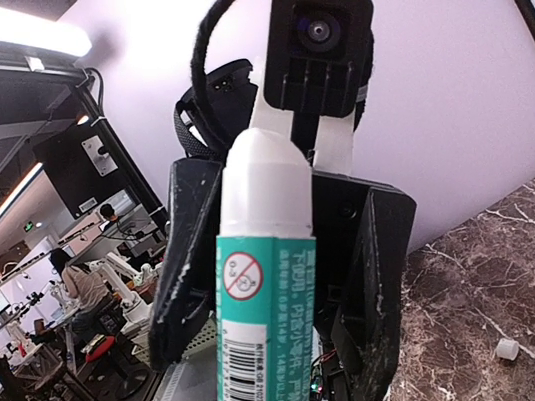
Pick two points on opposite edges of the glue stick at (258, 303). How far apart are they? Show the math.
Actual span ~ 2.2 cm
Opposite edges: (216, 302), (313, 305)
Span in the image = sqrt((313 - 216)**2 + (305 - 302)**2) = 97 px
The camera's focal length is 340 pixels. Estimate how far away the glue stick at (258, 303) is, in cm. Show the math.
Distance = focal length * actual span / span in the image = 340 * 2.2 / 97 = 7.7 cm
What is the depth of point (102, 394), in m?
2.807
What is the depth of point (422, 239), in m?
0.726
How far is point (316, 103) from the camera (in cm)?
11.8
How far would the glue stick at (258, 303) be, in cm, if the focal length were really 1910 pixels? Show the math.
Distance = focal length * actual span / span in the image = 1910 * 2.2 / 97 = 43.3 cm
